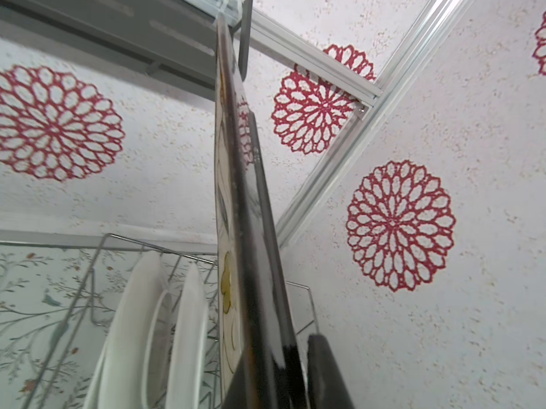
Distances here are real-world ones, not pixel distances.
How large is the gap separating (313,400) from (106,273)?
1.710ft

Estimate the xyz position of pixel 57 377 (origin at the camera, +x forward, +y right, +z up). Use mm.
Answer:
(390, -256, -192)

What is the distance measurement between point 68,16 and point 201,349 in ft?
1.019

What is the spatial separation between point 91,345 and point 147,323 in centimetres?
17.1

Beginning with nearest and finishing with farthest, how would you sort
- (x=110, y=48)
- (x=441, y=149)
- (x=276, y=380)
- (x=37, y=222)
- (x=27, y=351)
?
(x=276, y=380)
(x=110, y=48)
(x=27, y=351)
(x=441, y=149)
(x=37, y=222)

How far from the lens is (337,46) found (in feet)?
1.530

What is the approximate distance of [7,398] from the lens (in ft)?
1.174

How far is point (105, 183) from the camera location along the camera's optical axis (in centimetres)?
51.0

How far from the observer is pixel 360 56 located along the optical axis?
0.492 m

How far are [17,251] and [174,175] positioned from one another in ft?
0.781

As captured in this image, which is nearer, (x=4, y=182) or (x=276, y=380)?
(x=276, y=380)

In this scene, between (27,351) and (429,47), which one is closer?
(27,351)

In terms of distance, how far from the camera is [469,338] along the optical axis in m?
0.405

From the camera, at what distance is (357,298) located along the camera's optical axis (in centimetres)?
56.1

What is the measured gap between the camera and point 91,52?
287 mm

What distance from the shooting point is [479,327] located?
0.396 meters

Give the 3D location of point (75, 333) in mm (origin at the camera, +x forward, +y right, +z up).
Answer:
(429, -261, -159)
